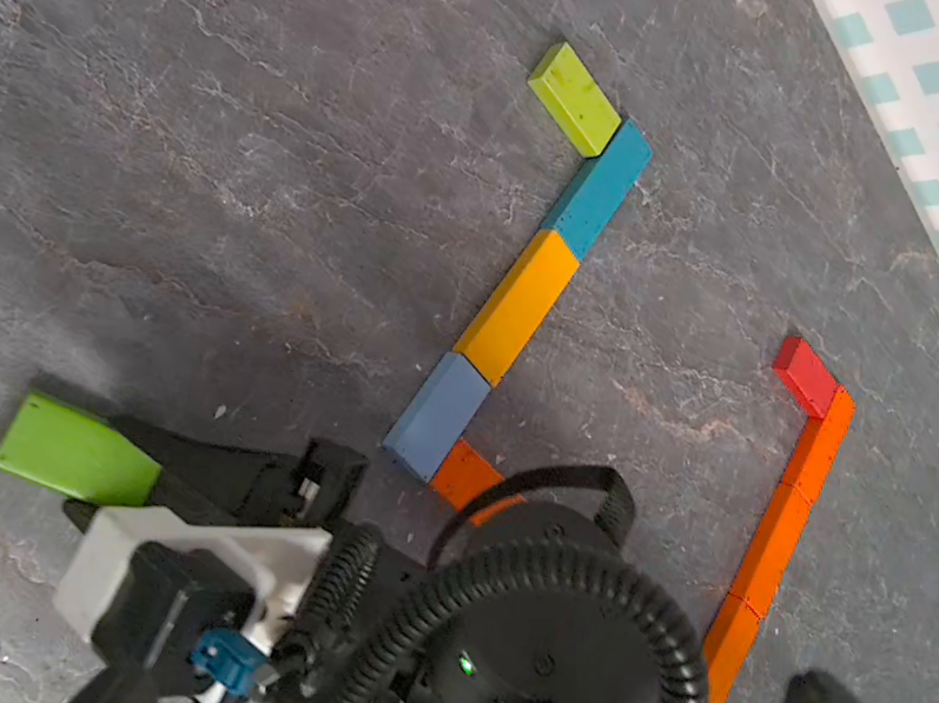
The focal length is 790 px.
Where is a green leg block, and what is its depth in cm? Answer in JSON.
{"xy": [65, 449], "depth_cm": 31.8}
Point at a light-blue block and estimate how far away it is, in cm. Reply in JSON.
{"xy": [449, 399], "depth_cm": 42.3}
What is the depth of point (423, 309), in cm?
43.0
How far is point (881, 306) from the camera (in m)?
0.680
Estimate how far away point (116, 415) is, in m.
0.345
